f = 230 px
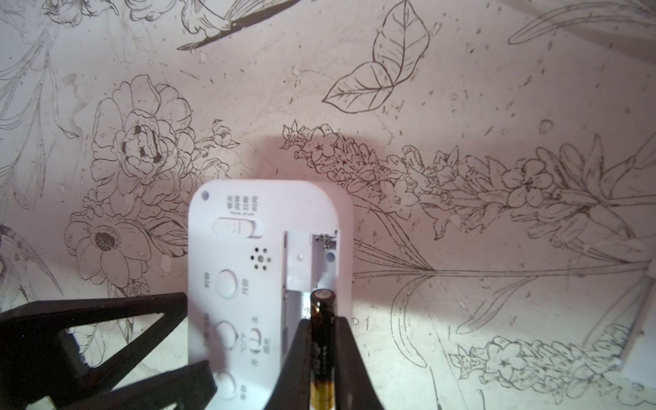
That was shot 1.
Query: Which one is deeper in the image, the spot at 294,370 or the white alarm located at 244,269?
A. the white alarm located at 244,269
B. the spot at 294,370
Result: A
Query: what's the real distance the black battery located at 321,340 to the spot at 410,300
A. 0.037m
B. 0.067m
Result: B
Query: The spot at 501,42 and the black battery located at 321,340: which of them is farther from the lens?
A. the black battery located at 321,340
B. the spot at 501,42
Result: B
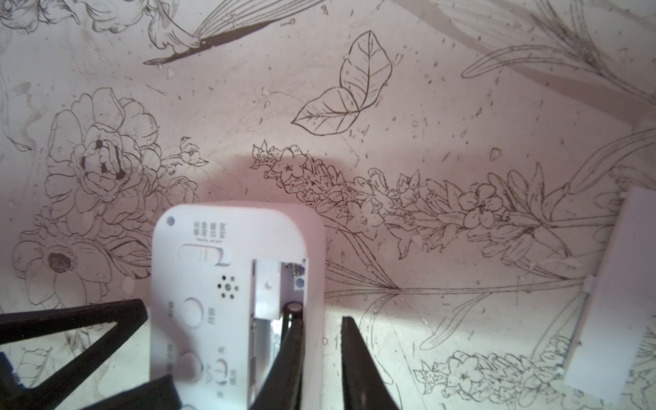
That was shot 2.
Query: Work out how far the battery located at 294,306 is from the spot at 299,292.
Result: 0.006m
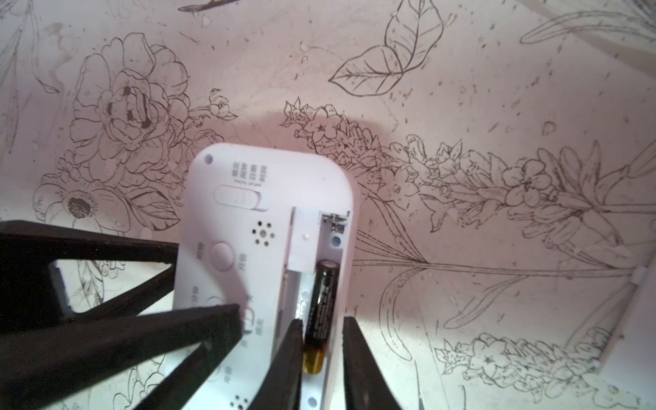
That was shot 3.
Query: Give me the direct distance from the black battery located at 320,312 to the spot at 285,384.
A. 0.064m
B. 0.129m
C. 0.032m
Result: C
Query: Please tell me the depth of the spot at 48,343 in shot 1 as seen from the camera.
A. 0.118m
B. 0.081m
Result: A
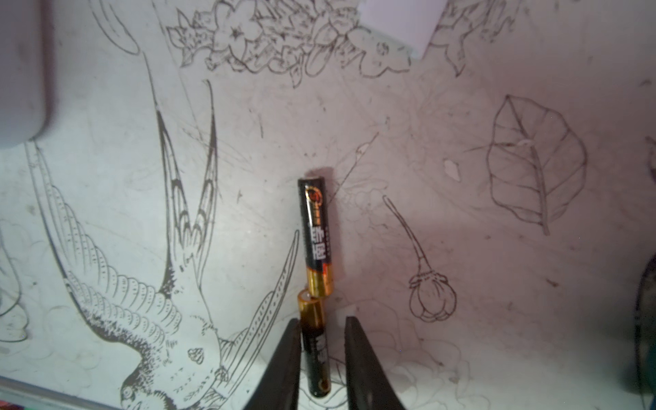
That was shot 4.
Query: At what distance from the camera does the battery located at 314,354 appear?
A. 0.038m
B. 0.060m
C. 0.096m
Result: C
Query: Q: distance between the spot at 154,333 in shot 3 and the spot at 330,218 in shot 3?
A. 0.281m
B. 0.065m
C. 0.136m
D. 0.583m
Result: B
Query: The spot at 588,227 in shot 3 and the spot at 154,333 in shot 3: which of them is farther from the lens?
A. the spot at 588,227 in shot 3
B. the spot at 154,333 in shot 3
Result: A
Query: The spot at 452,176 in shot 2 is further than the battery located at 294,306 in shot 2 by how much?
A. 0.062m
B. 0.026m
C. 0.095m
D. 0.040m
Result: B
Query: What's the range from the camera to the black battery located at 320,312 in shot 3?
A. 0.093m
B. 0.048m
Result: A
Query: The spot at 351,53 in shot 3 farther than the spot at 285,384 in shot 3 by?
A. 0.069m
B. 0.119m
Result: A
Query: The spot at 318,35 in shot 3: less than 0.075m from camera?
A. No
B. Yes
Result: A
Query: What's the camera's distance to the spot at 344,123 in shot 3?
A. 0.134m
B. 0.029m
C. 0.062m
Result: A
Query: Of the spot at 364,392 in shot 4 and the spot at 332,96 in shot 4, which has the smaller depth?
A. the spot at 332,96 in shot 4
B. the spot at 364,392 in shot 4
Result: B
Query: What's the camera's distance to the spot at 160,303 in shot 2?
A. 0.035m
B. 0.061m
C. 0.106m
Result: C
